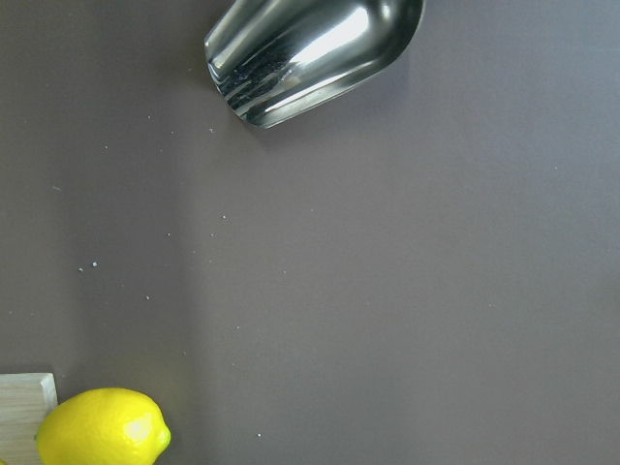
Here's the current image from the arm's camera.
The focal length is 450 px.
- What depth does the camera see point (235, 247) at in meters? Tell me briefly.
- Looking through the camera, point (235, 247) is about 0.338 m away.
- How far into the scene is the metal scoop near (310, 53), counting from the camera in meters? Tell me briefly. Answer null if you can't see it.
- The metal scoop near (310, 53) appears at a camera distance of 0.292 m.
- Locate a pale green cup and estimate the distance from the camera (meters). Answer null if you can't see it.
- null
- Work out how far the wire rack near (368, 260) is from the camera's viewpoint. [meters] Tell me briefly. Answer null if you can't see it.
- null
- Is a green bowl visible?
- no
